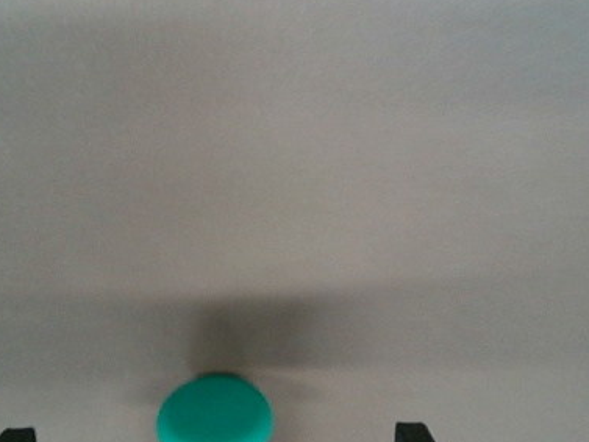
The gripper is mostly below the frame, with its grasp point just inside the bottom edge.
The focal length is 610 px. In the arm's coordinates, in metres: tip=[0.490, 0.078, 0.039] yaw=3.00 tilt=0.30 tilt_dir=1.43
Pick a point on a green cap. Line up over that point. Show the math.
Green cap: pixel (216, 420)
Going straight down, the gripper lands at: (228, 330)
Gap right in the image: about -0.003 m
Gap up in the image: about -0.022 m
Image right, in the arm's axes = (cos(yaw), sin(yaw)) = (cos(3.00), sin(3.00)) = (-0.990, 0.141)
Image up, in the arm's axes = (-sin(yaw), cos(yaw)) = (-0.141, -0.990)
Move = gap right * image right + gap up * image up = -0.003 * (-0.990, 0.141) + (-0.022) * (-0.141, -0.990) = (0.006, 0.021) m
Target = tip + move = (0.490, 0.078) + (0.006, 0.021) = (0.496, 0.099) m
Distance to move = sqrt(0.006^2 + 0.021^2) = 0.022 m
Lined up before moving (within 0.02 m)? 0.022 >= 0.02, so no
